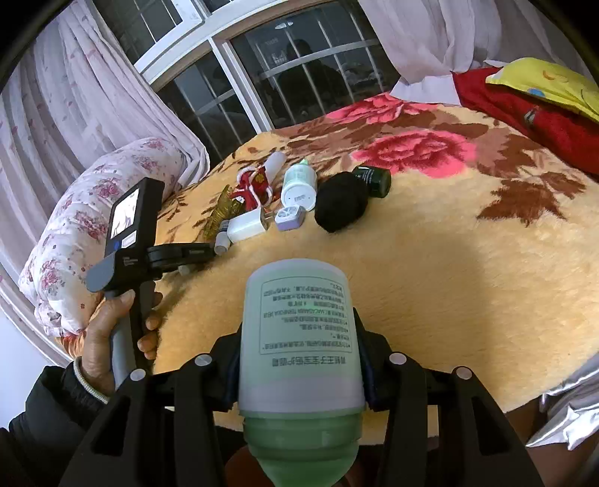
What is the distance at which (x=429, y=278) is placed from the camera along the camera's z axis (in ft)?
0.406

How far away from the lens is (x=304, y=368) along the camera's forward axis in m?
0.065

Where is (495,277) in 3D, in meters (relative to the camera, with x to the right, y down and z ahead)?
(0.112, 0.010, 0.098)

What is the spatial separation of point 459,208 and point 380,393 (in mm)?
177

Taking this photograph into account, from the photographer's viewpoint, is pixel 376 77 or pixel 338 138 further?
pixel 376 77

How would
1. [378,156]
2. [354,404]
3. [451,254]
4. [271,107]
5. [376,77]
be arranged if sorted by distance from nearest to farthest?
[354,404] < [451,254] < [378,156] < [376,77] < [271,107]

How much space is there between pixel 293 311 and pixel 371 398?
0.134 feet

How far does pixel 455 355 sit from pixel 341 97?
79.8 centimetres

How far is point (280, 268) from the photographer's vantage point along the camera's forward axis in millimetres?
91

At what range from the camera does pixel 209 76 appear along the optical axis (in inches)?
22.55

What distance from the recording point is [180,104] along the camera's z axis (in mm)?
640

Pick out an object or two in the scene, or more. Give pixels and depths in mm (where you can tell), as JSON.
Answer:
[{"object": "pale green plastic bottle", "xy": [300, 337], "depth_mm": 71}, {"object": "plush blanket", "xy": [449, 270], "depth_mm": 120}, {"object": "floral quilt roll", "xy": [94, 225]}]

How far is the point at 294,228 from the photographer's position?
0.897 feet

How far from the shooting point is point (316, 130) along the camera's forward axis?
0.530 metres

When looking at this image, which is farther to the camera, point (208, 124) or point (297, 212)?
point (208, 124)

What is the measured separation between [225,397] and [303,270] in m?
0.055

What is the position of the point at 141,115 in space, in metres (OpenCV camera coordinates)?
(-0.545, -0.492, 0.523)

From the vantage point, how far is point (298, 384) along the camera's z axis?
0.202ft
